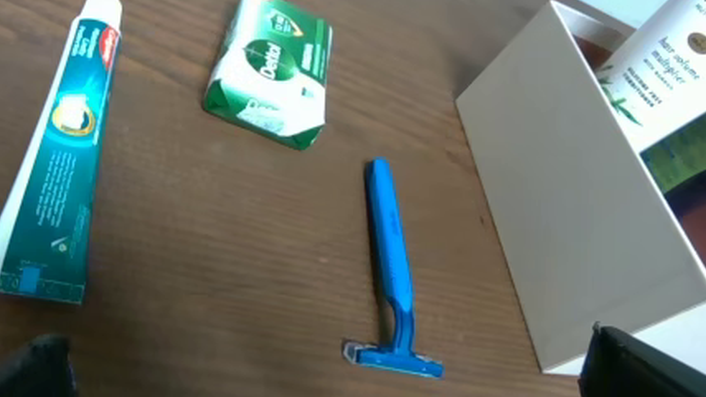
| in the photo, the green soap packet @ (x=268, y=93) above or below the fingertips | above |
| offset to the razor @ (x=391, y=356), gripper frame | 0.030 m to the right, then 0.091 m down, then 0.091 m forward |
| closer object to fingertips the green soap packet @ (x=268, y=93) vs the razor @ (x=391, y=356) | razor |
